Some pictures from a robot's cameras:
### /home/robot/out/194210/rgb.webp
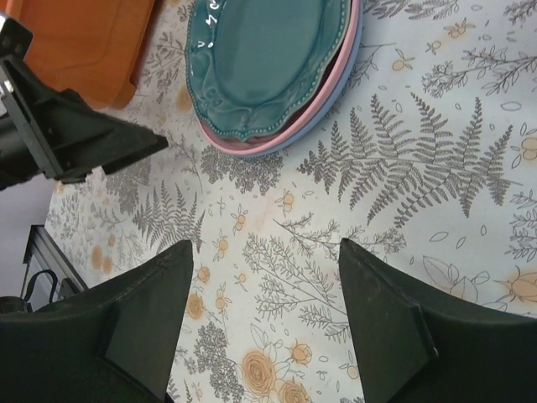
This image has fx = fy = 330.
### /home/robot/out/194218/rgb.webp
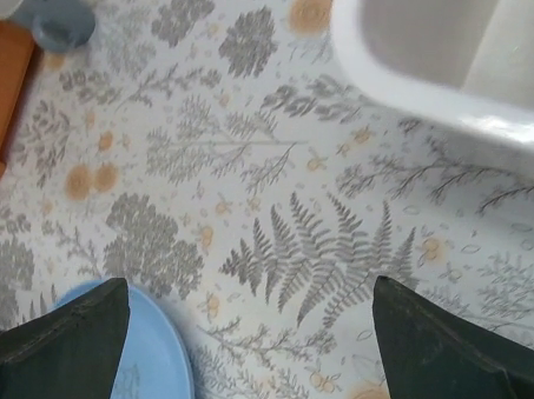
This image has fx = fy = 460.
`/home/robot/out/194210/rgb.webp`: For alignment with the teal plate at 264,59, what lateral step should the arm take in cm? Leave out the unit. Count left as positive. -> 0.3
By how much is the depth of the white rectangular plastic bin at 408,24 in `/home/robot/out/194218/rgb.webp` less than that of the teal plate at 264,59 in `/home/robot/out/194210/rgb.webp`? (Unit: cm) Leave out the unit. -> 9.7
